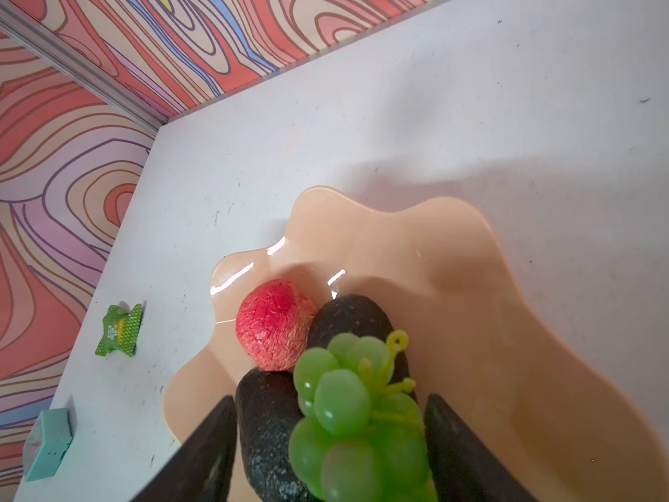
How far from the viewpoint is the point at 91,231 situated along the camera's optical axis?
55.9cm

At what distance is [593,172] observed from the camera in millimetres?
174

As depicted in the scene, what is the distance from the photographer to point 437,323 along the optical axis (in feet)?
0.562

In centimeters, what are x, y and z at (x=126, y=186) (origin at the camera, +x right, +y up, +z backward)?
(-45.8, 13.2, -60.4)

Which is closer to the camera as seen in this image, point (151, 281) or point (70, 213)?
point (151, 281)

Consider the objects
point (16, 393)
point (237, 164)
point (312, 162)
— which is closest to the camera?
point (312, 162)

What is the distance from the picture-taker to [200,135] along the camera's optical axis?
1.585 ft

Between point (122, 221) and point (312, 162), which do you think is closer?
point (312, 162)

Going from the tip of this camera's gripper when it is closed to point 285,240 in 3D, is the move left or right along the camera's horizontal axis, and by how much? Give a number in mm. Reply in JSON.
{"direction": "left", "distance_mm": 36}

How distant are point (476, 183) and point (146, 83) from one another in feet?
2.091

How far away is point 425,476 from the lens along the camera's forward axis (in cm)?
8.7

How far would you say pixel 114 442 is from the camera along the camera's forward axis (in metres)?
0.341

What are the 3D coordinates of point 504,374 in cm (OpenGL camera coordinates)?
(8.2, -5.6, -13.8)

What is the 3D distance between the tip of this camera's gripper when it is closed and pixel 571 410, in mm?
95

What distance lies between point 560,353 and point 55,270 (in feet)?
2.407

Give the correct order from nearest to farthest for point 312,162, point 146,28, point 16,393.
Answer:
point 312,162 < point 146,28 < point 16,393

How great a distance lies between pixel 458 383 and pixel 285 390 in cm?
10.5

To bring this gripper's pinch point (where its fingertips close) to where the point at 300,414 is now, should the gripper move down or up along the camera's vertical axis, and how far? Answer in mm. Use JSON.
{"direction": "down", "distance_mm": 41}

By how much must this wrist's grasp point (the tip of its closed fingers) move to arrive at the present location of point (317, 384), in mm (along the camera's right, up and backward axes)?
(-3, 7, -2)

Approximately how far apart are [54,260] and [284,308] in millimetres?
589

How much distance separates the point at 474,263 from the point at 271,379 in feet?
0.472

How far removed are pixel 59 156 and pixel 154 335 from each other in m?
0.414

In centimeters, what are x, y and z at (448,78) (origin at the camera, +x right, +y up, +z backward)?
(10.1, 14.4, -25.3)

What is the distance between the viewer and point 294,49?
0.410 meters

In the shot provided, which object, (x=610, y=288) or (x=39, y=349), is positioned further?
(x=39, y=349)

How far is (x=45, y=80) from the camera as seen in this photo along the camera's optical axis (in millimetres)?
494

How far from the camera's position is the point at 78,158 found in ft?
1.763
